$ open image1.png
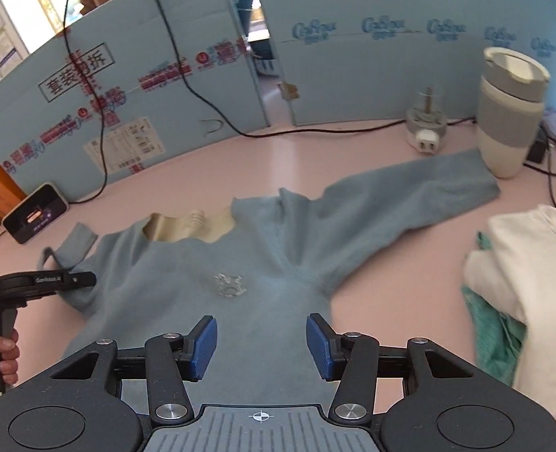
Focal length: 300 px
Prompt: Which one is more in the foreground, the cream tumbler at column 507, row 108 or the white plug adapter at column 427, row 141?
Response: The cream tumbler is closer.

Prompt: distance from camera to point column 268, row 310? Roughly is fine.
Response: I'd say 0.27 m.

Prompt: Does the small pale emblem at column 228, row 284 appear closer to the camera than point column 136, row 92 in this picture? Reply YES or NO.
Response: YES.

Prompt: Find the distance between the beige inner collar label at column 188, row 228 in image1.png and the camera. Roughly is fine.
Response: Its depth is about 0.36 m.

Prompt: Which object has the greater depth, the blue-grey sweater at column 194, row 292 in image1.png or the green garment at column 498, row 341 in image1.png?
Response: It's the blue-grey sweater.

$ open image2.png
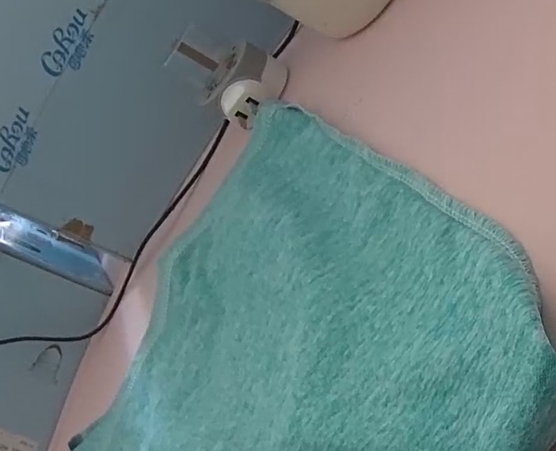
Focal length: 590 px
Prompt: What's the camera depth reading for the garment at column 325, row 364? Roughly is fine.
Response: 0.22 m from the camera.

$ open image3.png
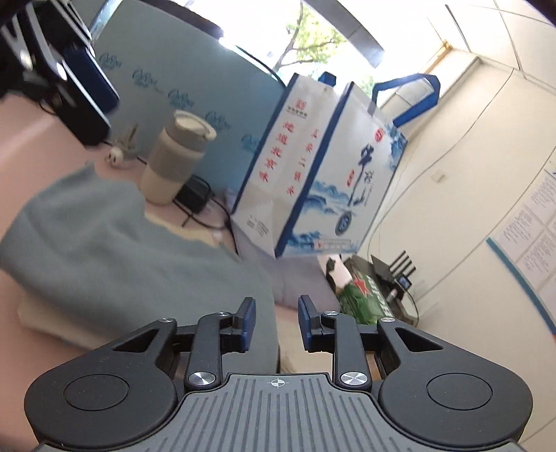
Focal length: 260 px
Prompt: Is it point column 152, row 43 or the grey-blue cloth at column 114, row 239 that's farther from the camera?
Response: point column 152, row 43

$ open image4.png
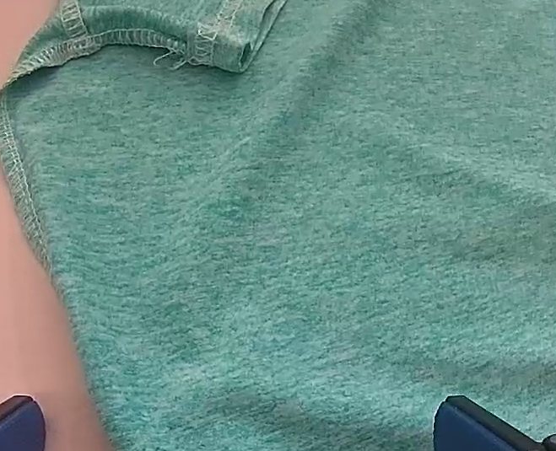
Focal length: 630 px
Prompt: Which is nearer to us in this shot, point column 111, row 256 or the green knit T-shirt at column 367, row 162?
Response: Going with point column 111, row 256.

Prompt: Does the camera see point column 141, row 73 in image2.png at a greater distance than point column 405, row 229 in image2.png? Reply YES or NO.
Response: YES.

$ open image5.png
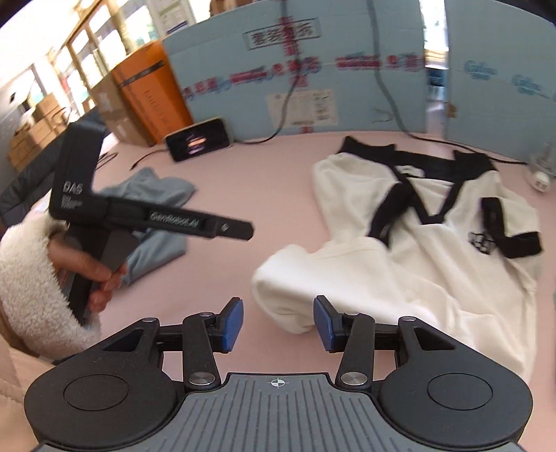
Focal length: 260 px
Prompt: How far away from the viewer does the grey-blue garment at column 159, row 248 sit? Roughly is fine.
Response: Approximately 0.34 m.

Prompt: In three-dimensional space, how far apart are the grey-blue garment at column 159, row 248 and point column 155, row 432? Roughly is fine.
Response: I'd say 0.34 m.

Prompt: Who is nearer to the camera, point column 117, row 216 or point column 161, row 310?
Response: point column 117, row 216

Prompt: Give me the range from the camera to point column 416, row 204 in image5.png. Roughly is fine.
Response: Approximately 0.28 m.

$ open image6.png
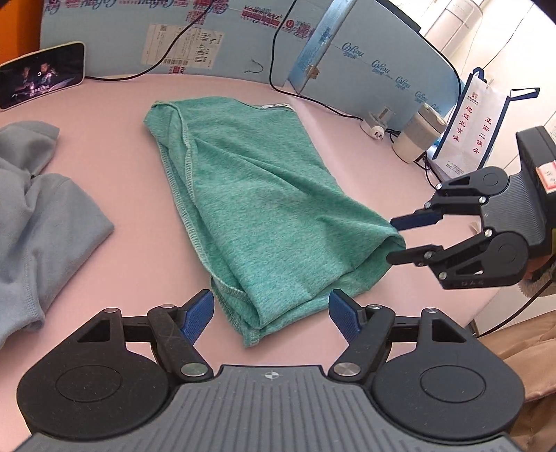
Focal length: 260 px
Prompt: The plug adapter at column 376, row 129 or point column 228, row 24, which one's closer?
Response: Point column 228, row 24 is closest.

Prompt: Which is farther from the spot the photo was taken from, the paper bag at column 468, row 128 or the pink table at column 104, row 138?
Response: The farther one is the paper bag.

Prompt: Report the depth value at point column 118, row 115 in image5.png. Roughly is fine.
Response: About 0.66 m from the camera.

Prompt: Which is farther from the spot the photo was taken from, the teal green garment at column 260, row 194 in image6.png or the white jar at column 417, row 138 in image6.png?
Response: The farther one is the white jar.

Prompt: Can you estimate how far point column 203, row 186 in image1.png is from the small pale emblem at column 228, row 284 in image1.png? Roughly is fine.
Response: It comes to 0.17 m.

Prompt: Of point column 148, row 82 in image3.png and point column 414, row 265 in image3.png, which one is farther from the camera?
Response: Probably point column 414, row 265 in image3.png.

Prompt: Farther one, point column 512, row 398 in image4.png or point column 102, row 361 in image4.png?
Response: Point column 512, row 398 in image4.png sits farther back.

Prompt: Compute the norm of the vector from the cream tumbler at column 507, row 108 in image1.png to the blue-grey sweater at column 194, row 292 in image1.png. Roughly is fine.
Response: That's roughly 0.39 m.

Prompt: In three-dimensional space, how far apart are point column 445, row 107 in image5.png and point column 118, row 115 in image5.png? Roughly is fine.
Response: I get 0.90 m.

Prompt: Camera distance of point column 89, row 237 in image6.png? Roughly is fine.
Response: It's about 0.17 m away.

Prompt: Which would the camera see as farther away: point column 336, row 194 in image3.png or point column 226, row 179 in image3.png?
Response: Point column 226, row 179 in image3.png is more distant.

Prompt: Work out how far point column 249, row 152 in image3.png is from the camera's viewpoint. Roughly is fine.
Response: About 0.51 m.

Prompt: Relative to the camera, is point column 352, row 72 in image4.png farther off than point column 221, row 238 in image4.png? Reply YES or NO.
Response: YES.

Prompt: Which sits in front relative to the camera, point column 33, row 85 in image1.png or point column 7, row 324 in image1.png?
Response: The nearer one is point column 7, row 324 in image1.png.

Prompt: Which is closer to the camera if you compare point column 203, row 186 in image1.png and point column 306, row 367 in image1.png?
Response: Point column 306, row 367 in image1.png is closest.

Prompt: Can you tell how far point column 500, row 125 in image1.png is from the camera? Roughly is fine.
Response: 0.26 m from the camera.

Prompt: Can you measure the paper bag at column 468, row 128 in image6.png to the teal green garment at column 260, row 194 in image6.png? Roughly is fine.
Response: I get 0.66 m.

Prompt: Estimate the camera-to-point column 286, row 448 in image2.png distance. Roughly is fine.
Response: About 0.21 m from the camera.

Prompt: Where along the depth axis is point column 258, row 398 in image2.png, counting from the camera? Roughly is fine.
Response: I'd estimate 0.26 m.

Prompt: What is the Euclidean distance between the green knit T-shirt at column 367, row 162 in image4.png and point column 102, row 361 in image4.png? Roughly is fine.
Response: Somewhere around 0.11 m.

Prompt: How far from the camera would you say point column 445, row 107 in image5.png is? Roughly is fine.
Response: Depth: 0.34 m.

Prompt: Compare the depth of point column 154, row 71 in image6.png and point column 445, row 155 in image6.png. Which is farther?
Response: My answer is point column 445, row 155 in image6.png.

